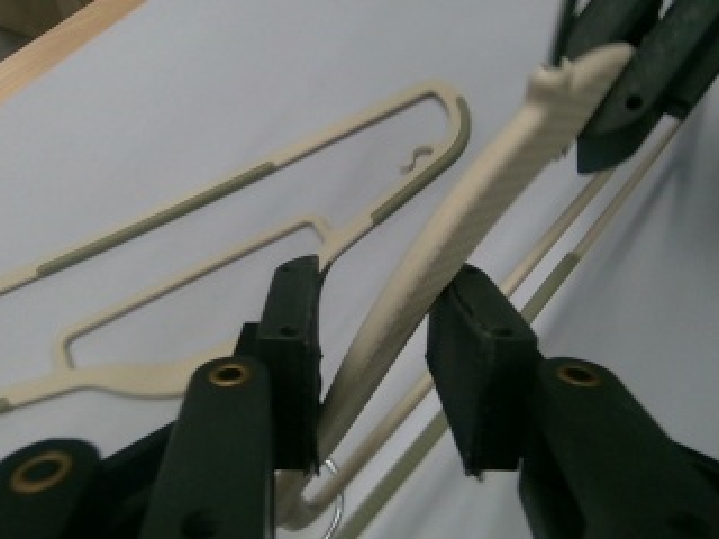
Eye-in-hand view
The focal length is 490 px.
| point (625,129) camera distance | 10.9 centimetres |
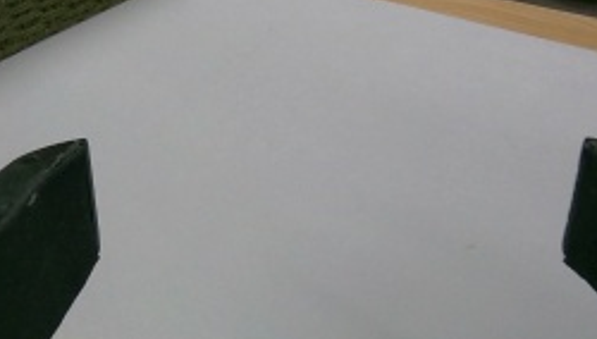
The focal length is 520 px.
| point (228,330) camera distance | 24.0 centimetres |
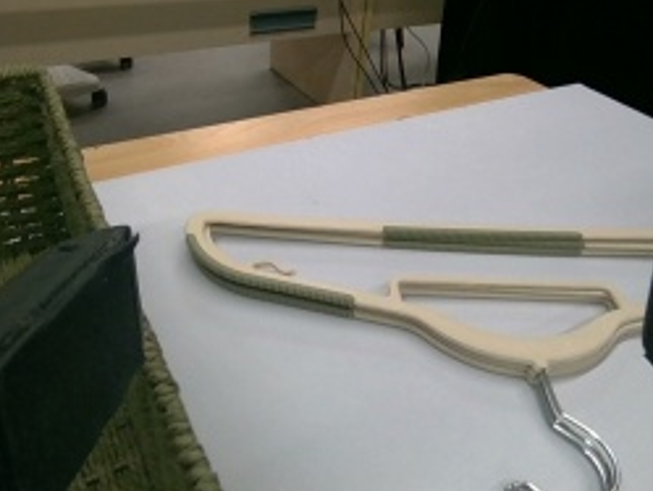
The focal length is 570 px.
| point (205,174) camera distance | 46.6 centimetres |
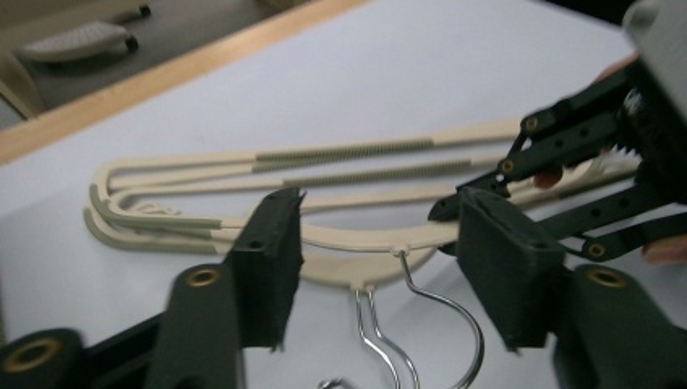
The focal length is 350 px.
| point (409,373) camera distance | 19.7 centimetres |
